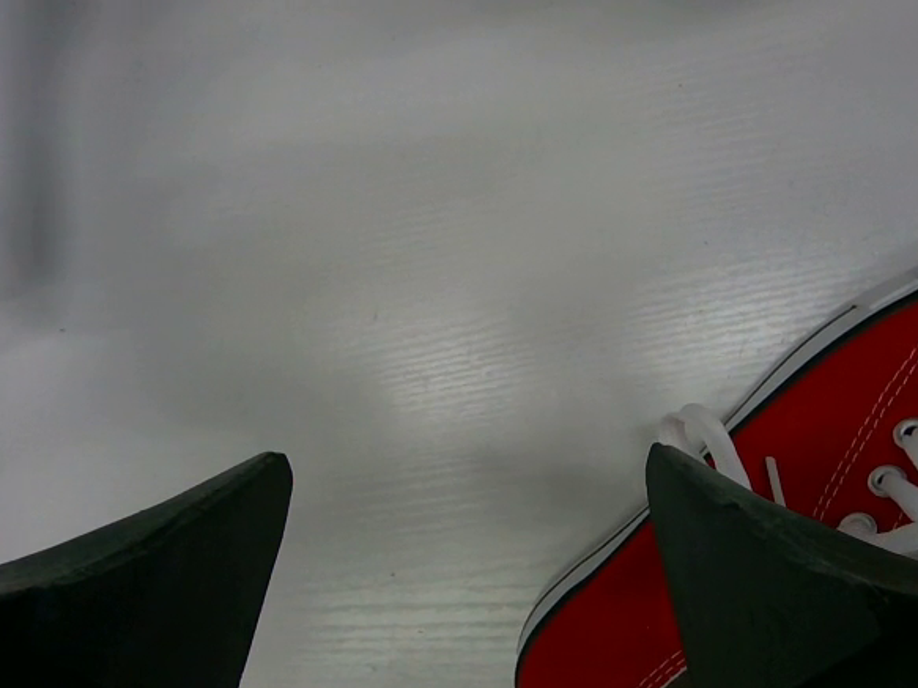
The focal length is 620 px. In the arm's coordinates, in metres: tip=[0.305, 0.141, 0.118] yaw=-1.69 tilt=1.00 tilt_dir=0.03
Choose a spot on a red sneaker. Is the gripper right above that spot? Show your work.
Red sneaker: pixel (874, 410)
Where the gripper would land: (530, 457)
Gap right in the picture: about 0.109 m
Gap up in the picture: about 0.013 m
Picture right, in the arm's axes = (cos(yaw), sin(yaw)) = (cos(-1.69), sin(-1.69)) = (-0.119, -0.993)
Picture up, in the arm's axes = (-sin(yaw), cos(yaw)) = (0.993, -0.119)
Move = gap right * picture right + gap up * picture up = 0.109 * (-0.119, -0.993) + 0.013 * (0.993, -0.119) = (0.000, -0.110) m
New position = tip + move = (0.305, 0.141) + (0.000, -0.110) = (0.305, 0.031) m
Distance to move = sqrt(0.000^2 + (-0.110)^2) = 0.110 m
Lined up (within 0.02 m)? 0.110 >= 0.02, so no
